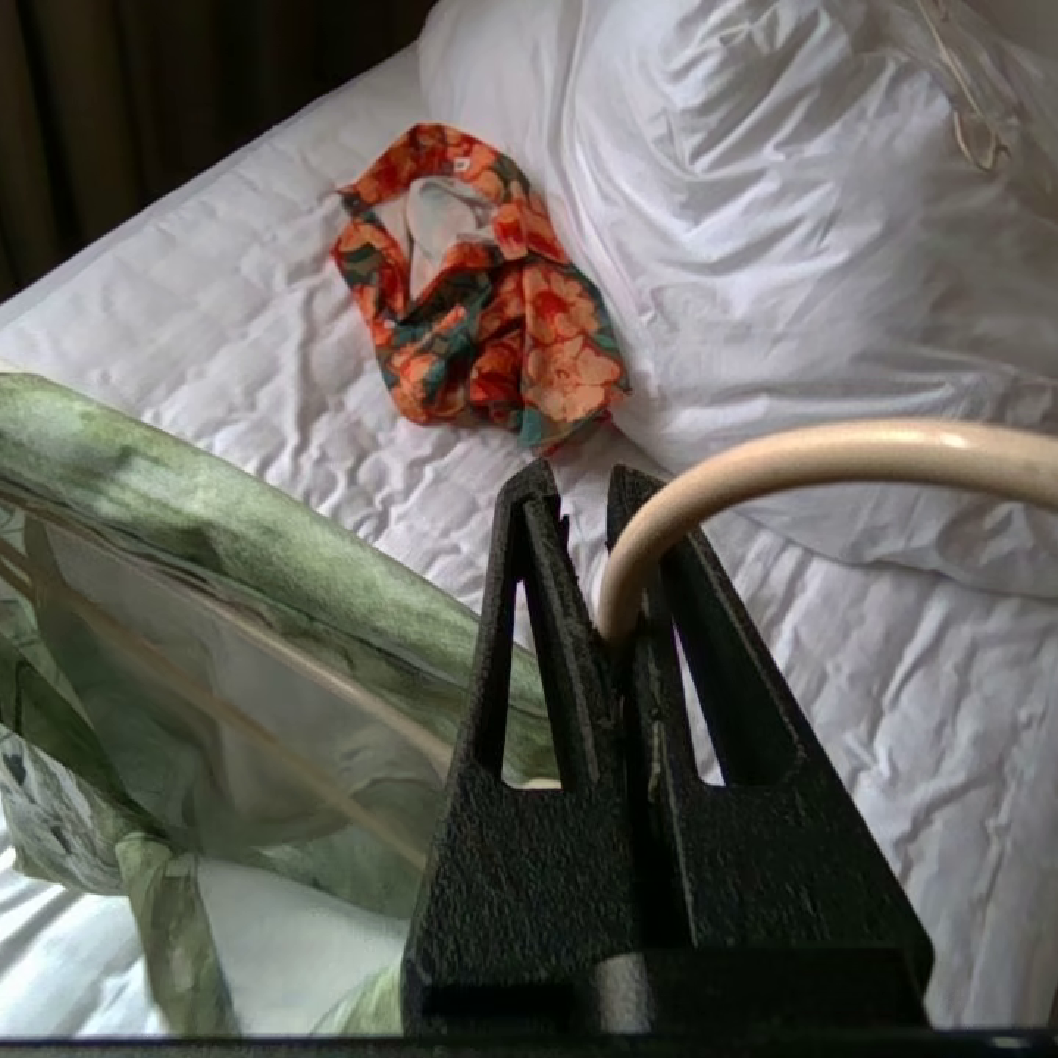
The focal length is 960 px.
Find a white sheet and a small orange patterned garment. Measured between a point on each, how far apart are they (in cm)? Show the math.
White sheet: at (958, 685), depth: about 92.8 cm
Small orange patterned garment: at (481, 306), depth: about 93.9 cm
Gap in the image plane: about 59.8 cm
Depth gap = 93.9 - 92.8 = 1.1 cm
Total distance = sqrt(gap in the image plane^2 + depth gap^2) = sqrt(59.8^2 + 1.1^2) = 59.8 cm
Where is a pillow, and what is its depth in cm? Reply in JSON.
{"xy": [841, 178], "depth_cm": 85.2}
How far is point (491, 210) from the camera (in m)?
1.05
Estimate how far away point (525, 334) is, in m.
0.94
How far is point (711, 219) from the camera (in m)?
0.91
